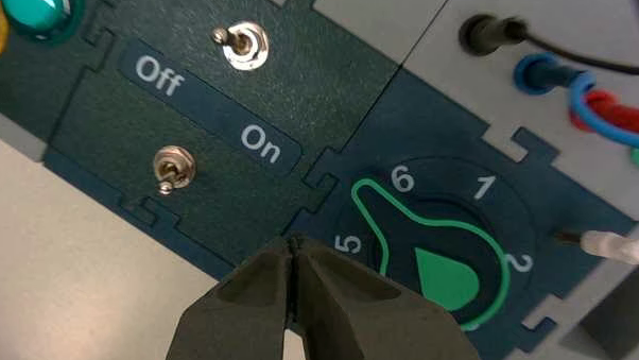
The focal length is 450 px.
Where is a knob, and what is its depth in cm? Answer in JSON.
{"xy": [436, 256], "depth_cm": 14.8}
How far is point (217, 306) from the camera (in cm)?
8.6
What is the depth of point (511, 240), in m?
0.165
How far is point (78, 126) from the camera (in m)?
0.180
